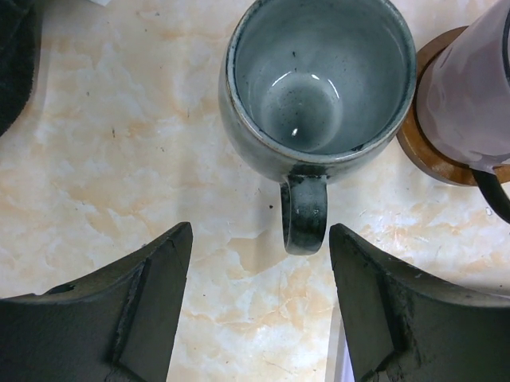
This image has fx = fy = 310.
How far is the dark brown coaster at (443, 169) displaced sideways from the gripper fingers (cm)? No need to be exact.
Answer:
right by 12
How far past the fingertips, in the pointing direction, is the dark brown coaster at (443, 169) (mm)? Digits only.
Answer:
65
